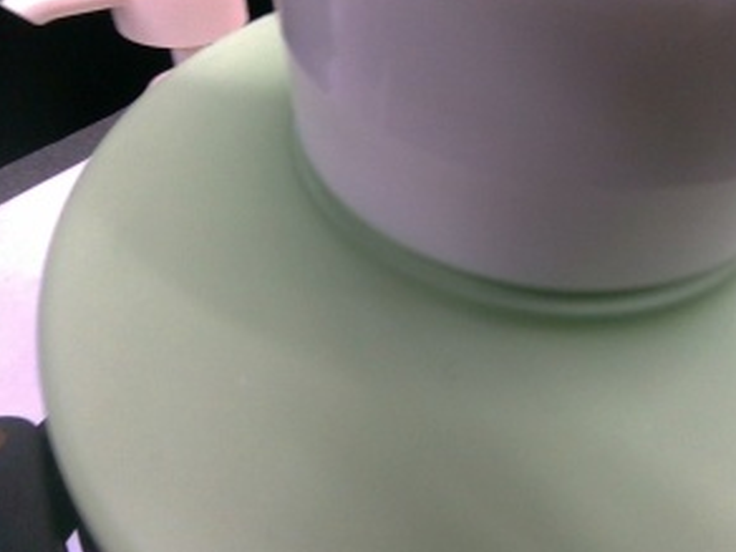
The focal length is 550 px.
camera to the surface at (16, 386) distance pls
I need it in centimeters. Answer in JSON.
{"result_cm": 33.5}
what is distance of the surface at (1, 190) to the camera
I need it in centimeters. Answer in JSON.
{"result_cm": 136.8}
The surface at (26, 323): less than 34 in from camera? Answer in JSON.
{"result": true}
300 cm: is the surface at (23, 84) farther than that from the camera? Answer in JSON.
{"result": false}
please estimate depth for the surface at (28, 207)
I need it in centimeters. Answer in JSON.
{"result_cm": 43.1}
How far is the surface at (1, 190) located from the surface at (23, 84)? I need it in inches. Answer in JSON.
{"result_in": 11.0}
